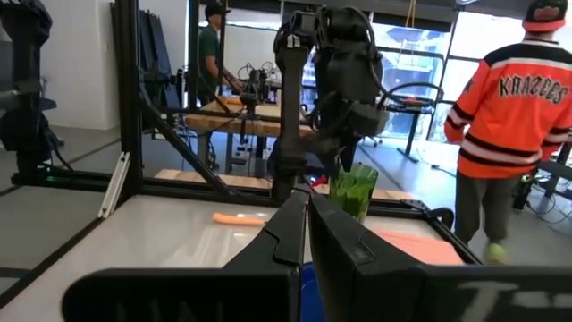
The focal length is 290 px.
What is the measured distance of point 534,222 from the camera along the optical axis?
2561 millimetres

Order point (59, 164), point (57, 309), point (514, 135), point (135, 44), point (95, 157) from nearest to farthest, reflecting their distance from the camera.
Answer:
point (57, 309), point (135, 44), point (59, 164), point (514, 135), point (95, 157)

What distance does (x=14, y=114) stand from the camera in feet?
2.125

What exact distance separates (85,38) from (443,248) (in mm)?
4071

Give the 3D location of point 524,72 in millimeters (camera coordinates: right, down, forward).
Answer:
(1154, -427, 1391)

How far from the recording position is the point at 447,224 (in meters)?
0.697

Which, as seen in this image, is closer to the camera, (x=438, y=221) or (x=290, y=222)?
(x=290, y=222)

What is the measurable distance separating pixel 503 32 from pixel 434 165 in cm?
226.9

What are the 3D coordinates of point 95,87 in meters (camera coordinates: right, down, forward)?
(-2.295, -0.885, 3.487)

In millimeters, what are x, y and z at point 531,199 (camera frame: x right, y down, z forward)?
(2567, 411, 3002)

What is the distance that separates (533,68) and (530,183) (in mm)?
1953

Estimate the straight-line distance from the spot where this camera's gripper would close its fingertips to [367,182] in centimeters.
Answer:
45.8

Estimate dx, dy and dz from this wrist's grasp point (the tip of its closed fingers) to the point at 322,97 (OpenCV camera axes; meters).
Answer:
(0.048, -0.117, 0.351)

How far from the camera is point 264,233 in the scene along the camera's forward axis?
7.4 centimetres

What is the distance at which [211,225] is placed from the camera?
24.37 inches

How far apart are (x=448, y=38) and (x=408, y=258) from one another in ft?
17.193

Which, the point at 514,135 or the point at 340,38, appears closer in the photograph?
the point at 340,38

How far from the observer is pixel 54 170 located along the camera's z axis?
0.726m

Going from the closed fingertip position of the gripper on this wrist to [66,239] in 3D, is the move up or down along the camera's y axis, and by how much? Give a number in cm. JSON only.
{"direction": "down", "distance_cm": 12.7}

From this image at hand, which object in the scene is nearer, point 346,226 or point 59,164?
point 346,226

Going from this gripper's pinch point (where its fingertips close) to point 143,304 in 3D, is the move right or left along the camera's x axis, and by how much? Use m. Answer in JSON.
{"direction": "left", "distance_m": 0.028}

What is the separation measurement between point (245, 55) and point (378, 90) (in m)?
4.221

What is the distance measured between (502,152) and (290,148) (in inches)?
56.09

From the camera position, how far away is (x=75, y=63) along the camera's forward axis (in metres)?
3.371

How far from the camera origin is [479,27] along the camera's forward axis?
424.6cm

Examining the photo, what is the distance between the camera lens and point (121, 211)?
2.106 ft

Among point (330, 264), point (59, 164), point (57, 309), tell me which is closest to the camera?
point (330, 264)
